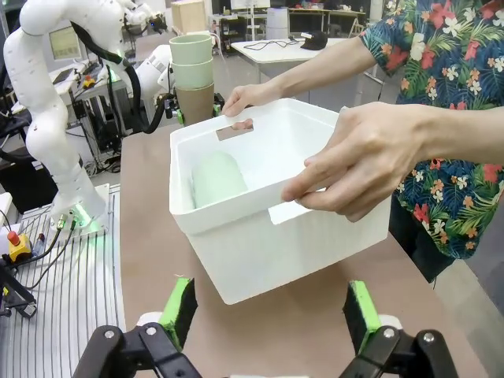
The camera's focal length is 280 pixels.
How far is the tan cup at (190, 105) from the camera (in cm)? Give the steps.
Real span: about 7.5 cm
Opposite edges: (179, 107), (212, 103)
Span in the image = sqrt((212 - 179)^2 + (107 - 103)^2) = 33 px
Distance = focal length * real span / span in the image = 280 * 7.5 / 33 = 63.6 cm
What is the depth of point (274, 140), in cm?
59.7
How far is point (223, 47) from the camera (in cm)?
484.4
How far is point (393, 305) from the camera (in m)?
0.476
